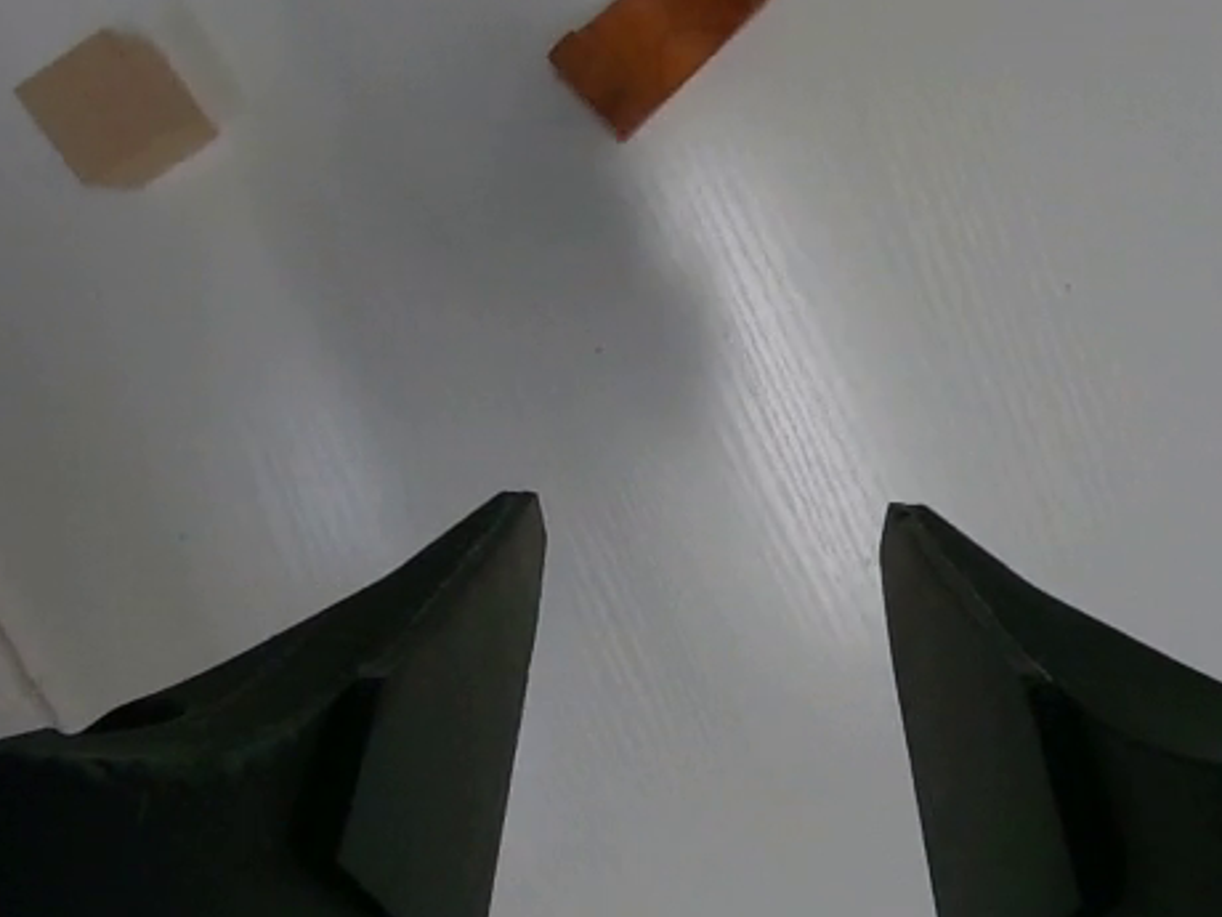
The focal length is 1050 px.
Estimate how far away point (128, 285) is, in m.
0.301
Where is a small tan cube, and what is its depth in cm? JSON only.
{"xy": [107, 102], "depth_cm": 26.7}
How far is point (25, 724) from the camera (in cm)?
31.4
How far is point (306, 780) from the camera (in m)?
0.068
